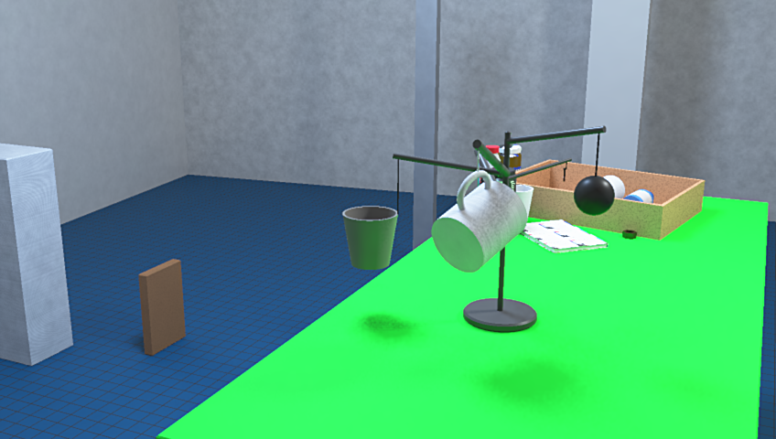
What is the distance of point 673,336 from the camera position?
4.172 feet

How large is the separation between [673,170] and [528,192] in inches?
114.34

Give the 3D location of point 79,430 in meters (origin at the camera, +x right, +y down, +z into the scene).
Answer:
(-0.851, 0.581, 2.291)

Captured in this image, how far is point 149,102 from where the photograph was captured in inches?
193.02

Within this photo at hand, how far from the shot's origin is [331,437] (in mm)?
982

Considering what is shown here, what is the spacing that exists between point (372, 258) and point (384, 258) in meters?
0.021

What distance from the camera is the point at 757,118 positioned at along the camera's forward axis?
4260 mm

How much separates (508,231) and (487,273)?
15.74 inches

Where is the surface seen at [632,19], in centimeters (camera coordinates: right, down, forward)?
(102.4, -83.7, 347.9)

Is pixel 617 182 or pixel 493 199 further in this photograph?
pixel 617 182

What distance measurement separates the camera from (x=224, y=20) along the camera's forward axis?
5.025 metres

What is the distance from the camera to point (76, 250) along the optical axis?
384.1cm

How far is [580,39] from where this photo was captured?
14.517 feet

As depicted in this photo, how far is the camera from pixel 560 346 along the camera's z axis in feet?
4.049

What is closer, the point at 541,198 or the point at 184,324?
the point at 541,198

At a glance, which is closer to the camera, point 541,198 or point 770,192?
point 541,198

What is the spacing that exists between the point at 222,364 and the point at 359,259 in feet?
5.004
